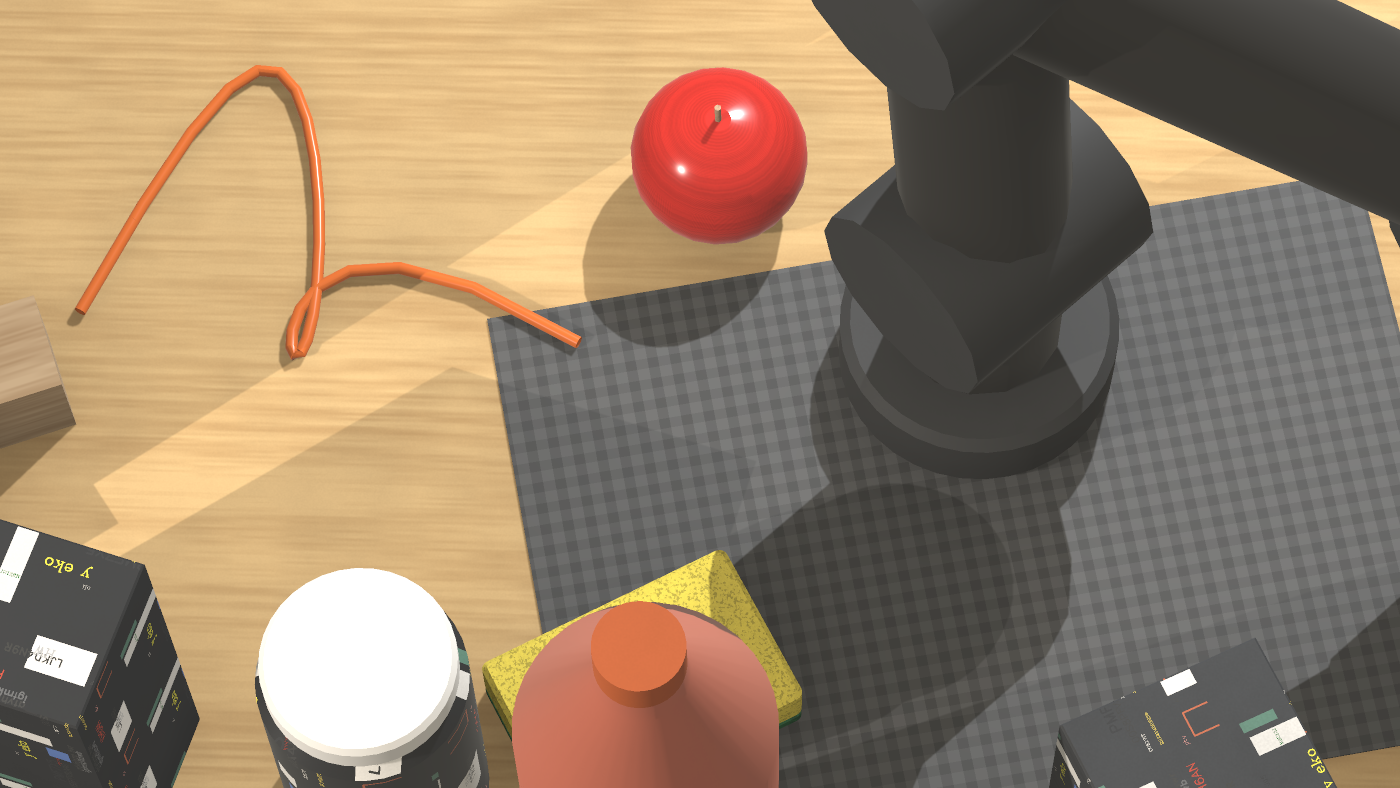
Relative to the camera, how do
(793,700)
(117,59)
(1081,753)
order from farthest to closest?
(117,59)
(793,700)
(1081,753)

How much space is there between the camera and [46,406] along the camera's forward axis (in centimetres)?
177.8

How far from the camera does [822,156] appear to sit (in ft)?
6.05

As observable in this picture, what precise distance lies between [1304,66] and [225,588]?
1.580ft

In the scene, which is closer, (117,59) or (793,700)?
(793,700)

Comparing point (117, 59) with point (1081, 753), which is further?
point (117, 59)

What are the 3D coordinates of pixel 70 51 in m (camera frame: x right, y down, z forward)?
(-0.257, -0.140, 1.867)

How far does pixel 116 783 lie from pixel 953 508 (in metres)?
0.35

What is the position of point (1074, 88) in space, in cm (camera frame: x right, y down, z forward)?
(15.2, -12.4, 185.3)

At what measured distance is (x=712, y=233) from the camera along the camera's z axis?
5.881 ft

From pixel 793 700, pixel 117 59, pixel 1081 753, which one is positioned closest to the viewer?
pixel 1081 753

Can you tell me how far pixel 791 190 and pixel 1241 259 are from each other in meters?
0.18

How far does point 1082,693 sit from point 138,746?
0.36 m

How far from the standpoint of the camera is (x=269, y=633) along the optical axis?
1612 mm

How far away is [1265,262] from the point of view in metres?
1.82

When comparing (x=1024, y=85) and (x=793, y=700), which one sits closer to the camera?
(x=1024, y=85)

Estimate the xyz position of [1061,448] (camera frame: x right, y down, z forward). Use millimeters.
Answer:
(141, 21, 1780)

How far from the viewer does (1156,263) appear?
182.1cm

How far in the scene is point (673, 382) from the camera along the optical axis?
180.4 centimetres

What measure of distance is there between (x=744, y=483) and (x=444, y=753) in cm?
21.5

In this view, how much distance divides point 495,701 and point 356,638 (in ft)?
0.44

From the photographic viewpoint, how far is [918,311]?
1.68 meters

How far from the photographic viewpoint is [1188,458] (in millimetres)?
1788
